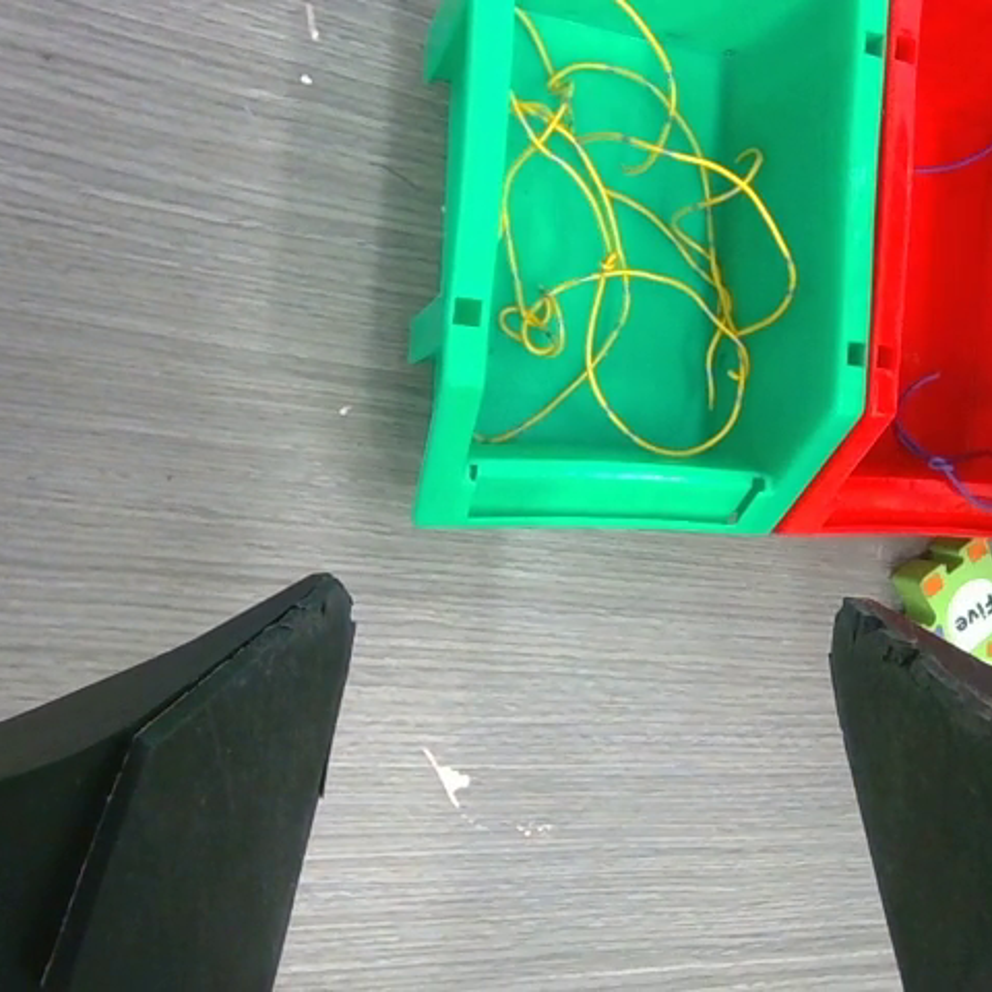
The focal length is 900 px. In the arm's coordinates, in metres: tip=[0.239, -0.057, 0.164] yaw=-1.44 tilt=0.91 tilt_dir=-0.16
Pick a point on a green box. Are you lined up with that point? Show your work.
Green box: at (449, 311)
Where the gripper would land if lowered vertically: (426, 548)
Gap right in the image ~ -0.008 m (measured in the arm's xy plane; from this camera angle, the point appears right of the landing spot)
Gap up in the image ~ 0.064 m
Image right, in the arm's axes = (cos(yaw), sin(yaw)) = (cos(-1.44), sin(-1.44)) = (0.130, -0.991)
Image up, in the arm's axes = (-sin(yaw), cos(yaw)) = (0.991, 0.130)
Move = gap right * image right + gap up * image up = -0.008 * (0.130, -0.991) + 0.064 * (0.991, 0.130) = (0.062, 0.016) m
New position = tip + move = (0.239, -0.057) + (0.062, 0.016) = (0.301, -0.041) m
Length of the move = sqrt(0.062**2 + 0.016**2) = 0.064 m
Lined up (within 0.02 m)? 0.064 >= 0.02, so no
